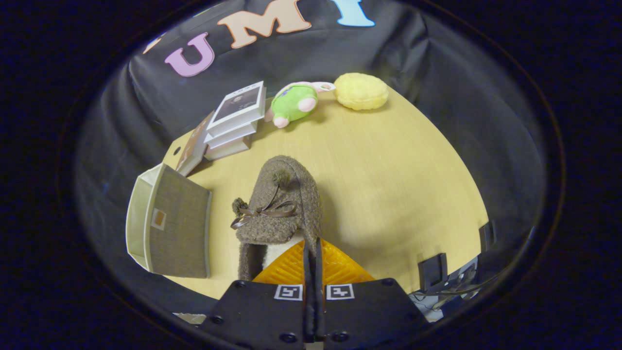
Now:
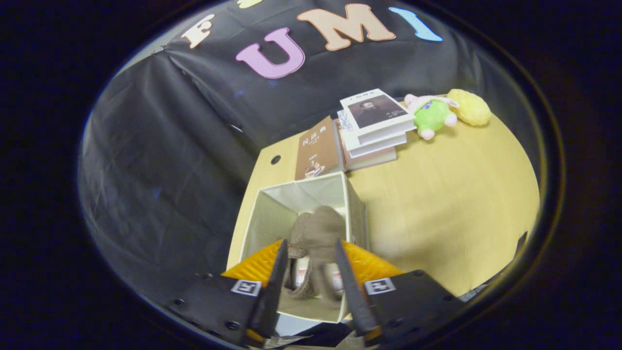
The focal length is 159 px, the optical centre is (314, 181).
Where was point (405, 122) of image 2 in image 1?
[248, 112]
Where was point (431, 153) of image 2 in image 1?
[284, 142]
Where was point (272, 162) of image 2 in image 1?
[174, 153]
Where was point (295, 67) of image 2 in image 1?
[205, 65]
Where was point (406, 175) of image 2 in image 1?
[249, 163]
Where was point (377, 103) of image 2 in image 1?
[245, 96]
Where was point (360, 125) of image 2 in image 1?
[215, 119]
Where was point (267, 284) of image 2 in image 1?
on the gripper
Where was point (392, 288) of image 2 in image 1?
on the gripper
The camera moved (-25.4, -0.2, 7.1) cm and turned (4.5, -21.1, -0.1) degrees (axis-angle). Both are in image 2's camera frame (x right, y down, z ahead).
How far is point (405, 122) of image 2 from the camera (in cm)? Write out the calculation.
In image 1: (248, 112)
Lens distortion: too large to triangulate
Depth ≈ 32.5 cm
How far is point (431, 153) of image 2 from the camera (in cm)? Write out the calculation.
In image 1: (284, 142)
Lens distortion: too large to triangulate
Depth ≈ 34.9 cm
